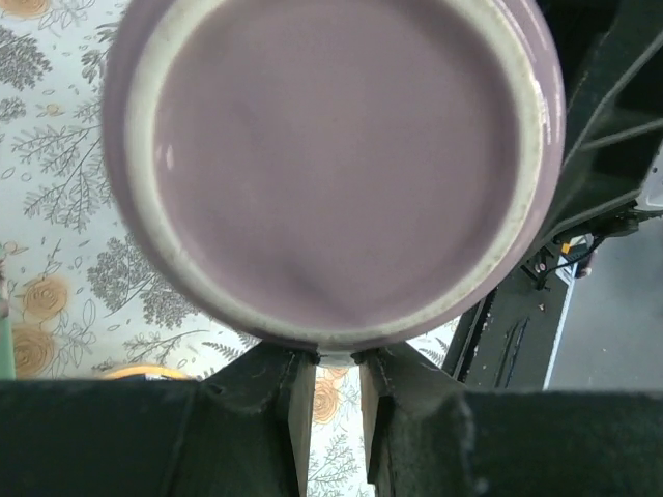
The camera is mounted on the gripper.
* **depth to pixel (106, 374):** 33.2 centimetres
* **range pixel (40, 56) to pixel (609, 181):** 41.8 centimetres
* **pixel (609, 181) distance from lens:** 14.3 centimetres
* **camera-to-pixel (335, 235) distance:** 8.8 centimetres
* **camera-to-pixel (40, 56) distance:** 36.6 centimetres
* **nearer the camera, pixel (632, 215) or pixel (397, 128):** pixel (397, 128)
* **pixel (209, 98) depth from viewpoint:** 8.2 centimetres
